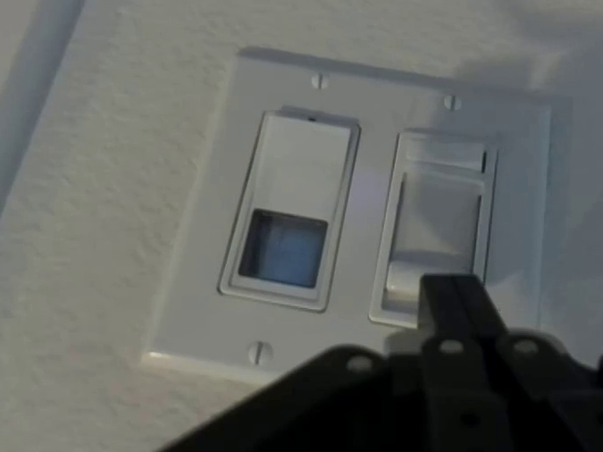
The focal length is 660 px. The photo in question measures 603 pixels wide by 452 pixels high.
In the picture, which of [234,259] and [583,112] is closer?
[234,259]

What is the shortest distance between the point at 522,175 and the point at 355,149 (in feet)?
0.18

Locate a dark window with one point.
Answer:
(284, 249)

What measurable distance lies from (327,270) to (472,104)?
0.08 m

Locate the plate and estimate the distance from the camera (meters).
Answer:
[364, 211], 0.207 meters

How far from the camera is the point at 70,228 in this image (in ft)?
0.70

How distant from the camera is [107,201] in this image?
216 mm

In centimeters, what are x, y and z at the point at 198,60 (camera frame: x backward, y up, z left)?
(-23.8, 5.9, 3.7)

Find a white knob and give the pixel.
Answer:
(409, 274)

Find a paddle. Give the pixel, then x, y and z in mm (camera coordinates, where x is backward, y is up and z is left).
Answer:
[304,159], at (-213, 22, -1)

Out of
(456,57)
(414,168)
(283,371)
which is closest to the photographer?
(283,371)

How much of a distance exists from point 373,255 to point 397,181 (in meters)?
0.03

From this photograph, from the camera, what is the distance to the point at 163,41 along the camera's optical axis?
0.24 m

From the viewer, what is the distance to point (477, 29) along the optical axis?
24.3cm

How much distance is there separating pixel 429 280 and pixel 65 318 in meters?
0.11

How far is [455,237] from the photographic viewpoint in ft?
0.67

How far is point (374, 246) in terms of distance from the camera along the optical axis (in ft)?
0.66

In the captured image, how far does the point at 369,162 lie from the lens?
21.4cm

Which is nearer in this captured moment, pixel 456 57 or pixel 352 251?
pixel 352 251

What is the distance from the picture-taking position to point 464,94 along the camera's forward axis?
22.6 centimetres

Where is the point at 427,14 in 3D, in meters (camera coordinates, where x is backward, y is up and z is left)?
(-0.246, 0.079, -0.047)
